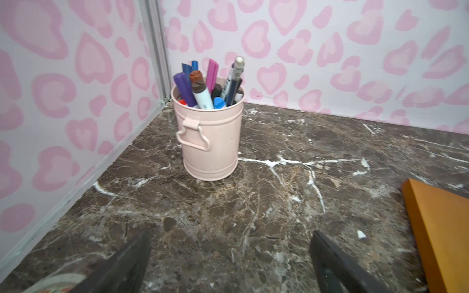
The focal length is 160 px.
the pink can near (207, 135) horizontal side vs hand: left
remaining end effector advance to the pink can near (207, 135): 11.8 cm
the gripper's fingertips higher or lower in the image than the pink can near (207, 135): lower
